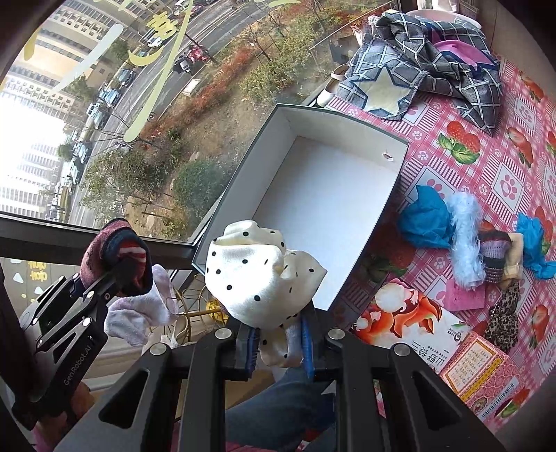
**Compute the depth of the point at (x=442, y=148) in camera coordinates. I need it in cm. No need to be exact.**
Measured from the camera, the point at (x=442, y=148) is 26 cm away.

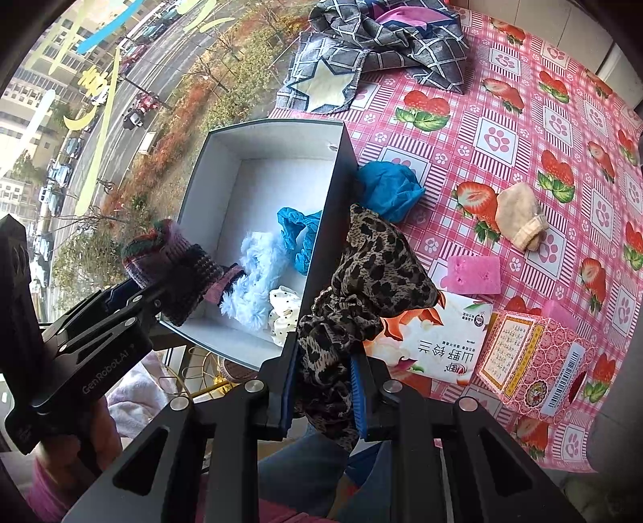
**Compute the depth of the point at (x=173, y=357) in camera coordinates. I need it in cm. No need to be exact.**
Measured from the camera, the point at (x=173, y=357) is 85 cm away.

